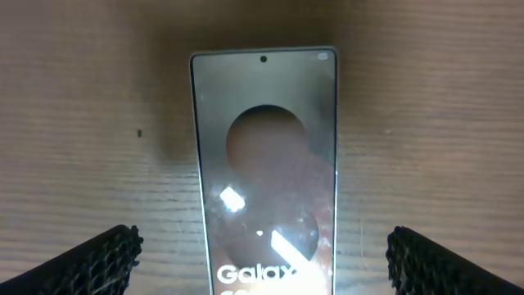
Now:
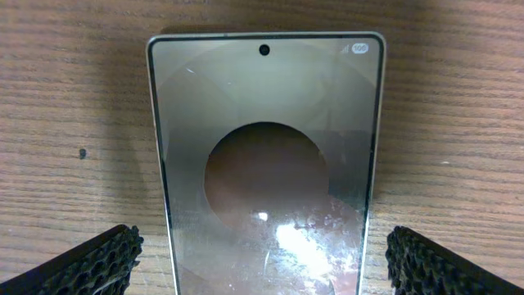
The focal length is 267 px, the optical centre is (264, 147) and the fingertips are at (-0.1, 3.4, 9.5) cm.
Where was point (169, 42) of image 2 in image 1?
[203, 56]
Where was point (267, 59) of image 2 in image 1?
[265, 64]
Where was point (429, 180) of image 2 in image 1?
[378, 145]
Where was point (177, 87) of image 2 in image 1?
[208, 85]
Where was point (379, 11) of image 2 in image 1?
[336, 23]
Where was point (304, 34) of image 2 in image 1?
[288, 49]
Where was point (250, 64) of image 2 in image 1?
[255, 68]
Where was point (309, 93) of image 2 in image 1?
[292, 84]
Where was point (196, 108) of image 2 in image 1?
[220, 98]
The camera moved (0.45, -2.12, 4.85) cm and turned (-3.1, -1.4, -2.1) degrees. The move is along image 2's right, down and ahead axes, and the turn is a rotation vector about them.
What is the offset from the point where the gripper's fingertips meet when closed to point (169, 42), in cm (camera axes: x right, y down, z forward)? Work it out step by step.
Same point in image 1: (203, 56)
Lens distortion: small
With the camera's turn undone = (203, 56) rotated by (3.1, 1.4, 2.1) degrees = (212, 38)
Disparity in x = 212 − 169 = 43 px
Pixels from centre = 212 − 264 = -52 px
Depth = (focal length × move right − pixels from centre × move ahead) / disparity = (267 × 0.45 − (-52) × 4.85) / 43 = (120.15 − (-252.2)) / 43 = 372.35 / 43 = 8.7 cm
Right of the camera = (x − centre x) × depth / focal length = (169 − 264) × 8.7 / 267 = -3.1 cm
Down from the camera = (y − centre y) × depth / focal length = (42 − 147) × 8.7 / 267 = -3.4 cm
Offset = (right, down, depth) − fingertips = (-3.1, -3.4, 8.7) − (-0.1, 3.4, 9.5) = (-3.0, -6.8, -0.8) cm
Between the fingers? no
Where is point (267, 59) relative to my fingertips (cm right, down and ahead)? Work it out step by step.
Same point in image 1: (265, 64)
Lens distortion: small
With the camera's turn undone = (265, 64) rotated by (3.1, 1.4, 2.1) degrees = (275, 48)
Disparity in y = 48 − 59 = -11 px
Pixels from centre = 48 − 147 = -99 px
Depth = (focal length × move down − pixels from centre × move ahead) / disparity = (267 × (-2.12) − (-99) × 4.85) / (-11) = (-566.04 − (-480.15)) / (-11) = -85.89 / (-11) = 7.8 cm
Right of the camera = (x − centre x) × depth / focal length = (267 − 264) × 7.8 / 267 = 0.1 cm
Down from the camera = (y − centre y) × depth / focal length = (59 − 147) × 7.8 / 267 = -2.6 cm
Offset = (right, down, depth) − fingertips = (0.1, -2.6, 7.8) − (-0.1, 3.4, 9.5) = (0.2, -6.0, -1.7) cm
Between the fingers? no
